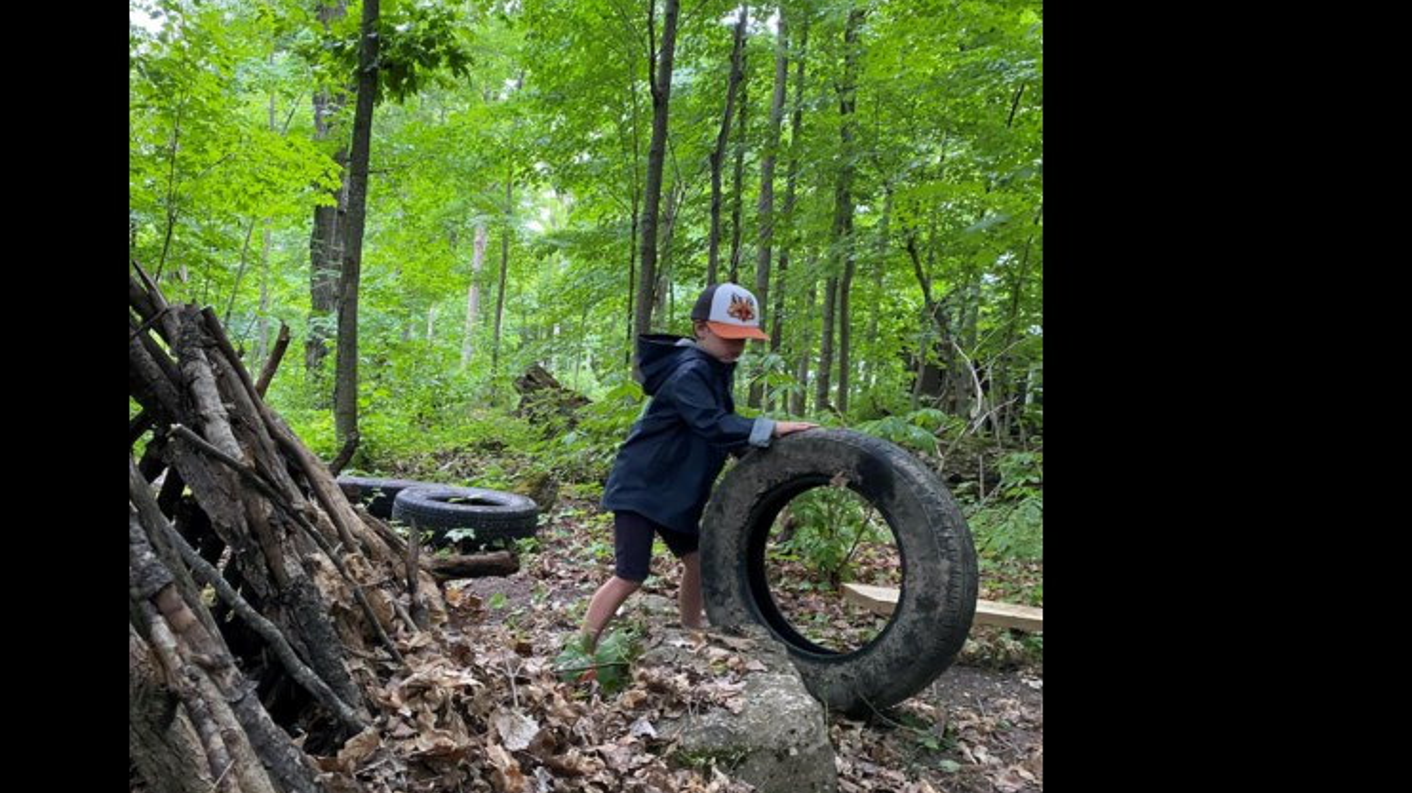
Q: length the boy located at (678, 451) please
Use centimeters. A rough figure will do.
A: 112
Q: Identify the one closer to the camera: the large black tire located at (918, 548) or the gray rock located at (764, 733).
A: gray rock
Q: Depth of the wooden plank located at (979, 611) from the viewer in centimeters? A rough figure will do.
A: 278
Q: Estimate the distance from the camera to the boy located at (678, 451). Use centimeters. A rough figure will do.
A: 259
